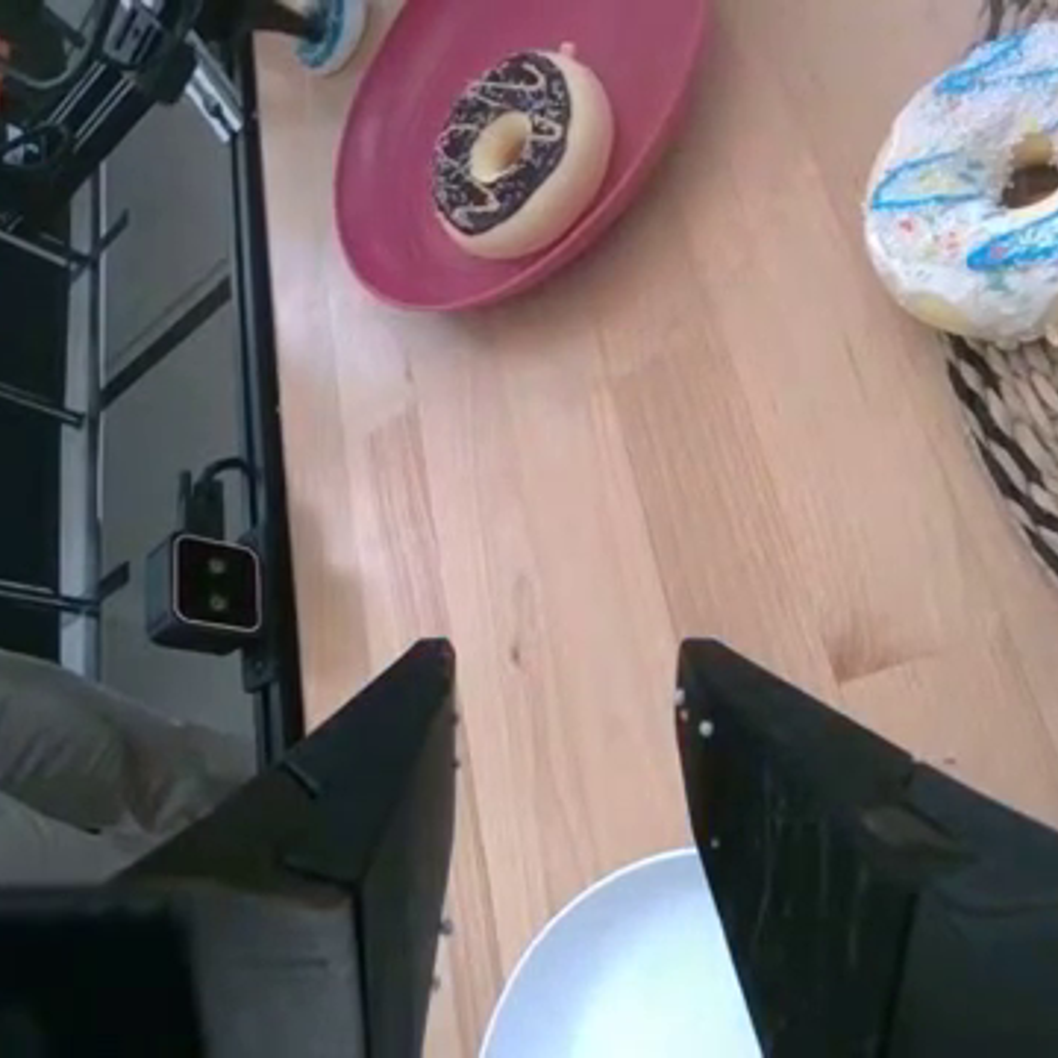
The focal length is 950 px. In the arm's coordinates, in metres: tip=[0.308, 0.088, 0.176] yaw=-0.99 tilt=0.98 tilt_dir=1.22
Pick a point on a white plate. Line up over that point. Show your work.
White plate: at (624, 983)
Spot straight below the gripper: (1023, 793)
Error right in the picture ≈ -0.119 m
Error up in the picture ≈ -0.050 m
Picture right, in the arm's axes = (cos(yaw), sin(yaw)) = (cos(-0.99), sin(-0.99)) = (0.549, -0.836)
Picture up, in the arm's axes = (-sin(yaw), cos(yaw)) = (0.836, 0.549)
Move = error right × picture right + error up × picture up = -0.119 × (0.549, -0.836) + (-0.050) × (0.836, 0.549) = (-0.107, 0.072) m
Goal = tip + move = (0.308, 0.088) + (-0.107, 0.072) = (0.201, 0.160) m
Distance to move = √((-0.107)² + 0.072²) = 0.129 m
Already lined up (within 0.02 m)? 0.129 ≥ 0.02, so no
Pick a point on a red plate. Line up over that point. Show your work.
Red plate: at (662, 48)
Spot straight below the gripper: (1023, 793)
Error right in the picture ≈ -0.069 m
Error up in the picture ≈ 0.279 m
Picture right, in the arm's axes = (cos(yaw), sin(yaw)) = (cos(-0.99), sin(-0.99)) = (0.549, -0.836)
Picture up, in the arm's axes = (-sin(yaw), cos(yaw)) = (0.836, 0.549)
Move = error right × picture right + error up × picture up = -0.069 × (0.549, -0.836) + 0.279 × (0.836, 0.549) = (0.195, 0.211) m
Goal = tip + move = (0.308, 0.088) + (0.195, 0.211) = (0.503, 0.299) m
Distance to move = √(0.195² + 0.211²) = 0.287 m
Already lined up (within 0.02 m)? 0.287 ≥ 0.02, so no
